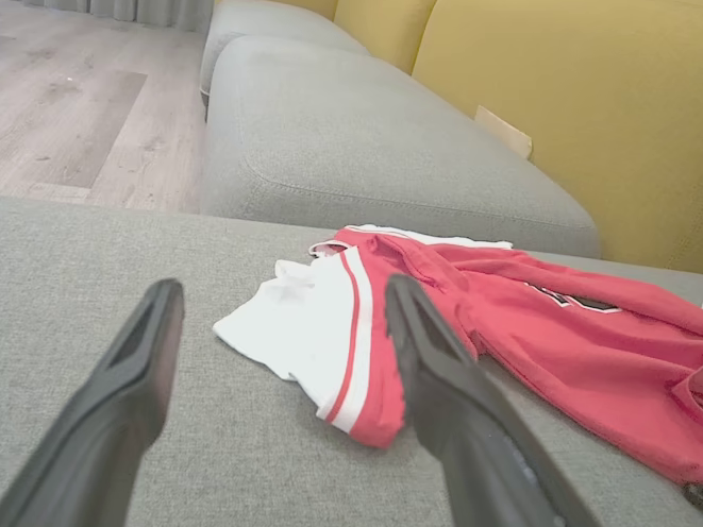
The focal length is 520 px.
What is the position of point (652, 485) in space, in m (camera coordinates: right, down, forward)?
(0.155, 0.115, 0.289)

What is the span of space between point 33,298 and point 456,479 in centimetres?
28.8

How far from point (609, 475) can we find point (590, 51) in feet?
2.811

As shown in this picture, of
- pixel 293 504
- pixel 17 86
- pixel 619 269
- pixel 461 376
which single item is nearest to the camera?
pixel 461 376

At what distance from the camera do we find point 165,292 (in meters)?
0.096

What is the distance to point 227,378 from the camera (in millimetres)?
269

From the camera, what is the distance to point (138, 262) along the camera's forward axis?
341 mm

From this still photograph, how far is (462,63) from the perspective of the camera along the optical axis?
1.365m

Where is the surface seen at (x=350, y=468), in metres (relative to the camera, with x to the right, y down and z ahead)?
(-0.001, 0.095, 0.244)

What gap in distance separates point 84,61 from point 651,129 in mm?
2213

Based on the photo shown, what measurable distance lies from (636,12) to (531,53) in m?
0.242

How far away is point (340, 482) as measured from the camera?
23.7 centimetres

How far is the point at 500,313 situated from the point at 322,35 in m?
1.729

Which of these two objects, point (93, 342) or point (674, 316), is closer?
point (93, 342)

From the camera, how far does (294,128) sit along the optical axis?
764 millimetres

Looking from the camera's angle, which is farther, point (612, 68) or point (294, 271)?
point (612, 68)

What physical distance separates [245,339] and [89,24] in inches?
127.73

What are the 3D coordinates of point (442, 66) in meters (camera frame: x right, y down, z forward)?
(0.250, -0.548, 1.467)

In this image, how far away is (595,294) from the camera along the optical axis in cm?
43.1

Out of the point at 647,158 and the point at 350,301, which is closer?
the point at 350,301

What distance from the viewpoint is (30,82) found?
5.647 ft

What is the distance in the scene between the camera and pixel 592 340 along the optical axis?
1.215ft

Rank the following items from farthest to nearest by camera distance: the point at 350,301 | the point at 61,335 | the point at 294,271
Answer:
the point at 294,271 > the point at 350,301 > the point at 61,335
